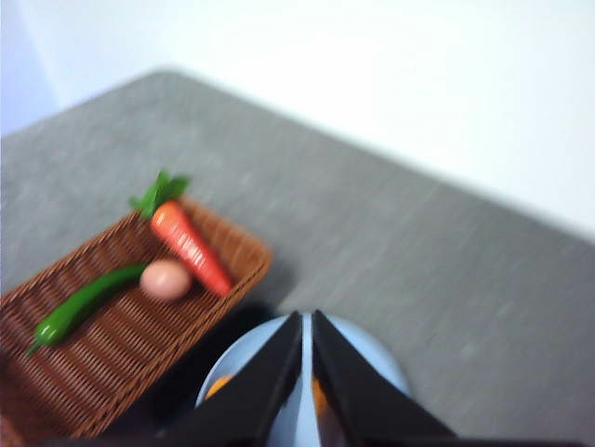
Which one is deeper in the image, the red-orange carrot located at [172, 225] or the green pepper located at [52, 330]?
the red-orange carrot

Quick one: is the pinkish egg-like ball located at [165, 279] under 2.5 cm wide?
no

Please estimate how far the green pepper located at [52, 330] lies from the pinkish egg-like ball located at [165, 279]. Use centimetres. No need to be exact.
12 cm

